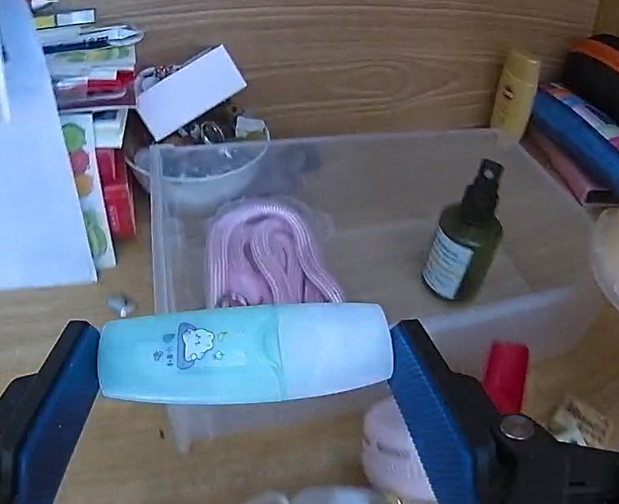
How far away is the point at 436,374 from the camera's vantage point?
0.097 m

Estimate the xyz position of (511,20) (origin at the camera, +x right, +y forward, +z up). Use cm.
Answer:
(21.3, 42.9, 22.7)

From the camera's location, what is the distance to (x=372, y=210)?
14.21 inches

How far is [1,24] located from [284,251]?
20.7 cm

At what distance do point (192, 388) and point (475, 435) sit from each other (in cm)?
6.2

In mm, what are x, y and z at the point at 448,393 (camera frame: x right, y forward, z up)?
(28, 91, -28)

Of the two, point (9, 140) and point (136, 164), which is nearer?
point (9, 140)

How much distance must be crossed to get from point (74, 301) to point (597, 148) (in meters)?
0.442

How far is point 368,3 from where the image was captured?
374 mm

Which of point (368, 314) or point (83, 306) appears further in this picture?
point (83, 306)

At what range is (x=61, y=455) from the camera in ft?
0.269

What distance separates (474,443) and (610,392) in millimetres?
258

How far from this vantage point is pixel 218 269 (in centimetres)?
27.7

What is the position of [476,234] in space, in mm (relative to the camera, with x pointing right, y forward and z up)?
(100, 279, 9)

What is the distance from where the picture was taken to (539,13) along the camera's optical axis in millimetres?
433

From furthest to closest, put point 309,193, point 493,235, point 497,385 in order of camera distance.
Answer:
point 309,193, point 493,235, point 497,385

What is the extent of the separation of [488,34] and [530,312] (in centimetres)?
33.0

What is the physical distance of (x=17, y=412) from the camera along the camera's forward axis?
0.074 m

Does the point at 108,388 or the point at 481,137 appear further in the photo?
the point at 481,137

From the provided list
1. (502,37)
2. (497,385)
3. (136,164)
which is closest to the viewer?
(497,385)

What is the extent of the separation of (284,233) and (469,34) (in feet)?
0.936

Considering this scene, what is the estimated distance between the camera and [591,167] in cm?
39.2

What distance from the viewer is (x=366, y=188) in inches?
13.58
